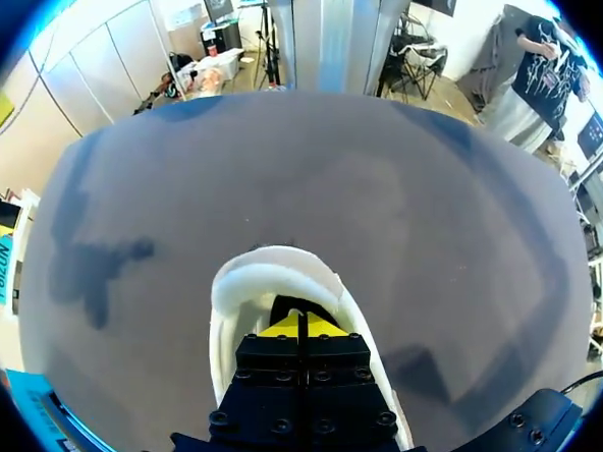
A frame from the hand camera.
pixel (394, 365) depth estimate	0.149 m
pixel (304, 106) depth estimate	0.286 m
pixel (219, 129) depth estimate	0.272 m
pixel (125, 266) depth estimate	0.193 m
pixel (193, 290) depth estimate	0.183 m
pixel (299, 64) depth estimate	0.527 m
